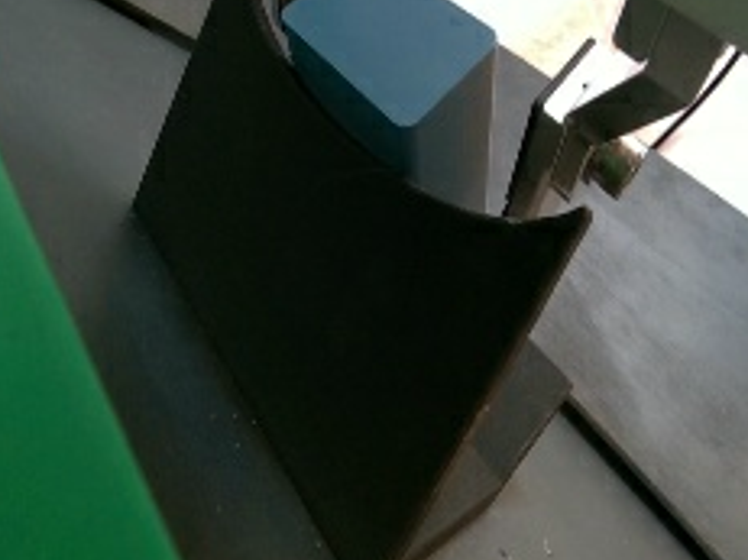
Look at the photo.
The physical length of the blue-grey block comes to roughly 5.6 cm.
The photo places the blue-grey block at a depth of 11.6 cm.
